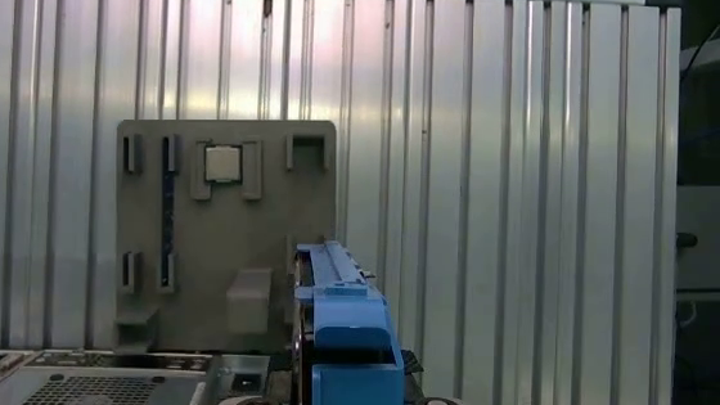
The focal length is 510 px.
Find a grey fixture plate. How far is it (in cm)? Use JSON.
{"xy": [226, 224], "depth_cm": 48.5}
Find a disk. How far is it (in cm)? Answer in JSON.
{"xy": [343, 333], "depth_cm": 11.8}
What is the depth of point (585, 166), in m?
0.511
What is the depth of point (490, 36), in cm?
50.8
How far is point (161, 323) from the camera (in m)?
0.482
